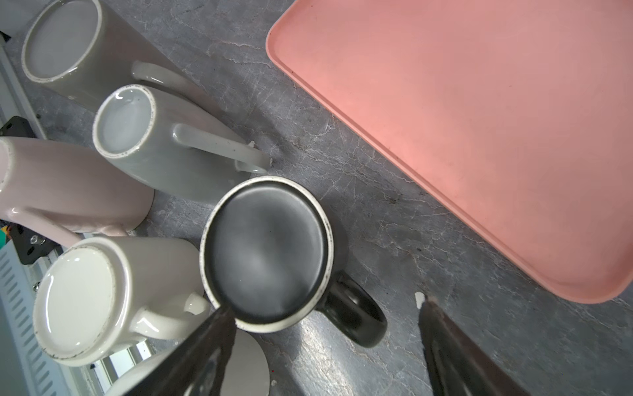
Query: Find which of the surface at (303, 57) and the surface at (323, 380) lies farther from the camera.
Result: The surface at (303, 57).
Query: Which of the surface at (481, 243) and the surface at (259, 183) is at the front, depth-wise?
Result: The surface at (259, 183).
Query: how far is the surface at (349, 222) from the surface at (177, 301) in real life
Result: 163 millimetres.
Query: How much distance lies between the surface at (259, 183) and the surface at (557, 122), point to point?
Result: 258 millimetres.
